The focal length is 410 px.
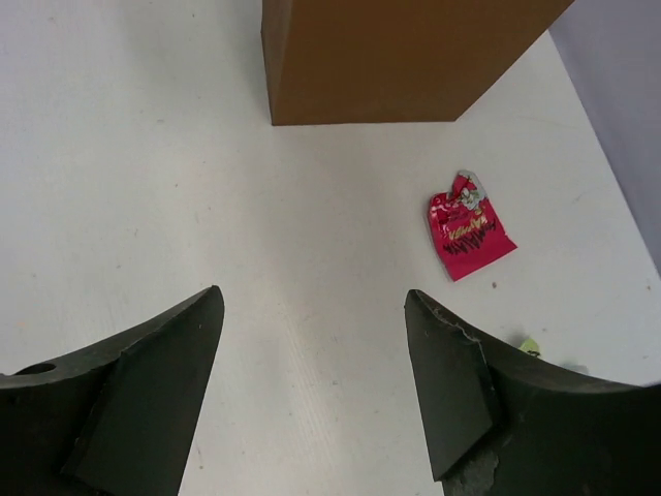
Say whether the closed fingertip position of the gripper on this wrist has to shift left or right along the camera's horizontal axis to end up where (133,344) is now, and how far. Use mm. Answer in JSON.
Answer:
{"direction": "left", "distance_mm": 38}

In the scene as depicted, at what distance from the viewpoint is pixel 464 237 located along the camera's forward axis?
0.430m

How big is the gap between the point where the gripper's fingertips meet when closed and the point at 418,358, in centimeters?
4.3

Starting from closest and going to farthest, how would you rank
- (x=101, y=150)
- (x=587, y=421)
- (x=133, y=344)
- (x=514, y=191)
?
(x=587, y=421) → (x=133, y=344) → (x=101, y=150) → (x=514, y=191)

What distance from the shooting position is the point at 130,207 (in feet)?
1.199

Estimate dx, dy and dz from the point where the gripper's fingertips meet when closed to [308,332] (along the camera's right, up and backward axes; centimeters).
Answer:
(-1.5, -5.6, -22.7)

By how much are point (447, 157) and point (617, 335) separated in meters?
0.276

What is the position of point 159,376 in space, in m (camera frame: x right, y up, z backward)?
(-0.040, -0.029, -0.094)

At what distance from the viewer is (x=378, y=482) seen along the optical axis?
0.362 meters

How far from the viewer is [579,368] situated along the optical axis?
0.430 metres

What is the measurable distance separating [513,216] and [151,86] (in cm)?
40.4

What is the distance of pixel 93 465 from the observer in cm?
7.0

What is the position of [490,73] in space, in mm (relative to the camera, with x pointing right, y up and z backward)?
(149, 168, -375)

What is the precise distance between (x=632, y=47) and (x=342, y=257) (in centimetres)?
40.1

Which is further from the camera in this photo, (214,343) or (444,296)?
(444,296)

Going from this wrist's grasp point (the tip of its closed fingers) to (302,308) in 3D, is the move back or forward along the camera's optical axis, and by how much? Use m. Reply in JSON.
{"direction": "forward", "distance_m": 0.230}

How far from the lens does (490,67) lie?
1.200 ft

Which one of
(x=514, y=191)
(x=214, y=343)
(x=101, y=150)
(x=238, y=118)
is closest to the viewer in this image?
(x=214, y=343)

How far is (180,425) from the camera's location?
0.352 ft

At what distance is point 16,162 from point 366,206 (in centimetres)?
32.1

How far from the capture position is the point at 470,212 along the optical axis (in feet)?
1.397

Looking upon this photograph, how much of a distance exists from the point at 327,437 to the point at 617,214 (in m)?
0.427

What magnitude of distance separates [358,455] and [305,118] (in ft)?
1.067

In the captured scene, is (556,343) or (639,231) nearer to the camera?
(556,343)

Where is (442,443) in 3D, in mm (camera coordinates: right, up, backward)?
(28, -48, -103)

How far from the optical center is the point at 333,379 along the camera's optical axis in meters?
0.372

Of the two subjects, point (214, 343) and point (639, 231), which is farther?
point (639, 231)
